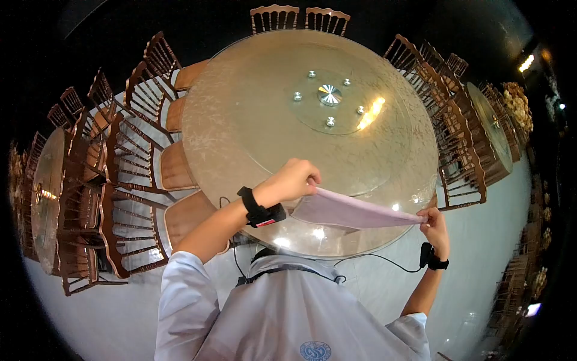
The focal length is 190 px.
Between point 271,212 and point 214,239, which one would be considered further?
point 271,212

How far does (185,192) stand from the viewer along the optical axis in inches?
52.07

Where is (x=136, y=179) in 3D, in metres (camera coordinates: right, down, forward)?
(-1.565, 0.067, 1.405)

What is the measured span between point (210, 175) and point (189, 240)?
47.7 centimetres

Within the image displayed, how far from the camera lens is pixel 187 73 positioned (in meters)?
1.19

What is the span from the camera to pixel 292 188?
0.32 meters

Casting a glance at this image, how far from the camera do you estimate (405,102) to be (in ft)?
3.53

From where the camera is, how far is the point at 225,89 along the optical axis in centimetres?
88.2

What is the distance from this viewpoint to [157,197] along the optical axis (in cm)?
127.5

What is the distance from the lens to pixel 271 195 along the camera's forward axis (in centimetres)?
30.4

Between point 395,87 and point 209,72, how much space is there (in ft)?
4.20

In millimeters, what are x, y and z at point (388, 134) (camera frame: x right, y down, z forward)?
(552, -221, 934)

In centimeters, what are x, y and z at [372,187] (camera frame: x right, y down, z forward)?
(37.5, 6.6, 79.9)

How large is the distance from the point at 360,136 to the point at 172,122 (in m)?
1.24

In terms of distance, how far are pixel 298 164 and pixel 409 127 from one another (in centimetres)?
104.3

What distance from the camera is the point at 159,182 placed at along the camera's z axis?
0.94 meters

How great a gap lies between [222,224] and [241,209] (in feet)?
0.13

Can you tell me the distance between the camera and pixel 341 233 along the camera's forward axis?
27.88 inches

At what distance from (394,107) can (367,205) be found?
35.90 inches
